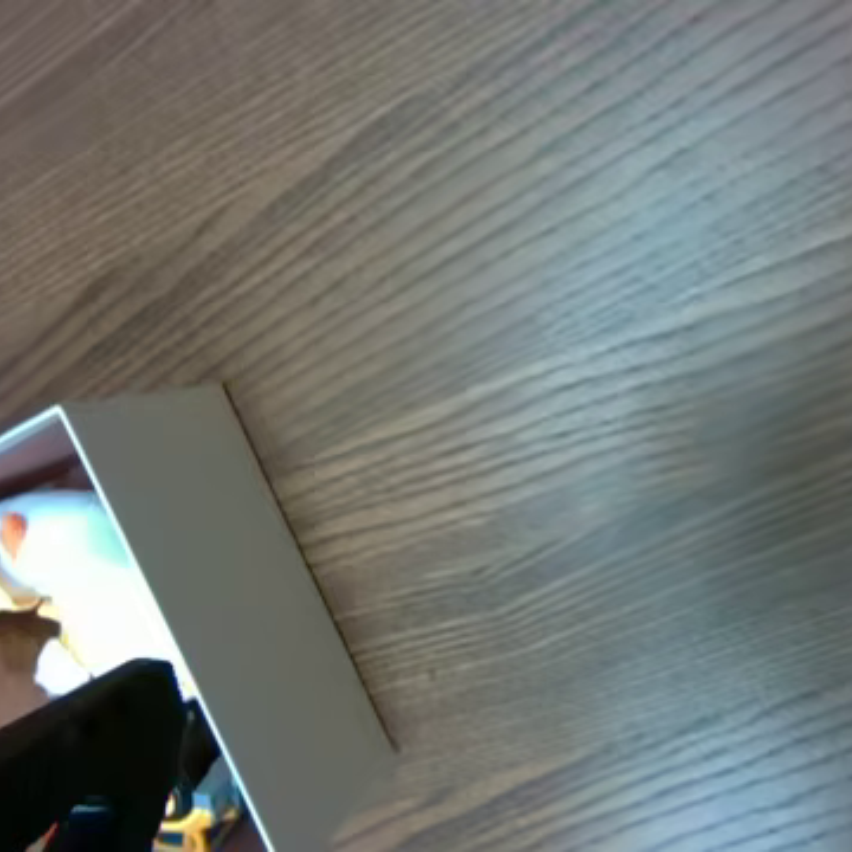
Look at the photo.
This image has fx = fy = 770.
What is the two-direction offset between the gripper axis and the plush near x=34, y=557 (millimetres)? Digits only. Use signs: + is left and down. [206, 108]
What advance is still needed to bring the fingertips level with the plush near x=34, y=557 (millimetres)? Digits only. 187
